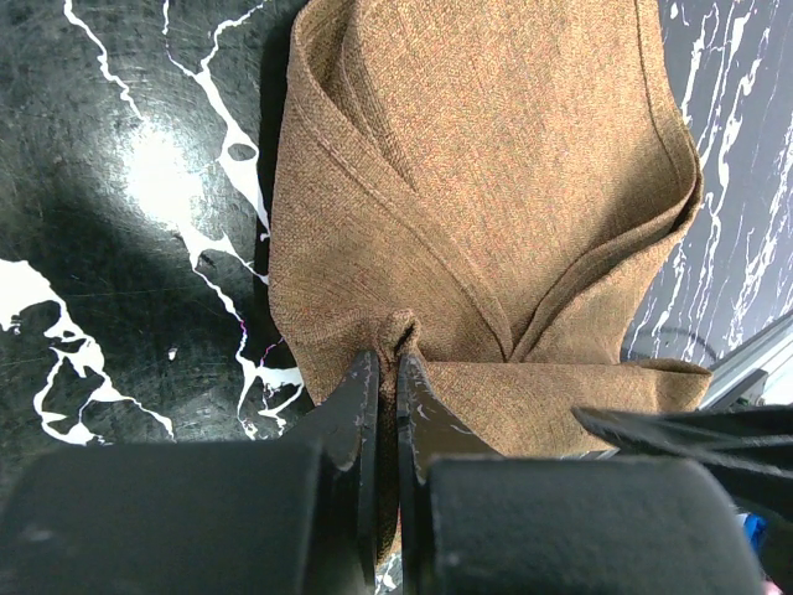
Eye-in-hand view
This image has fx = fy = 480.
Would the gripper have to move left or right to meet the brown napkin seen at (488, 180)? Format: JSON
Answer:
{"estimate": "right"}
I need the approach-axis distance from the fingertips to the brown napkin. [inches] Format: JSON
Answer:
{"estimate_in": 2.8}
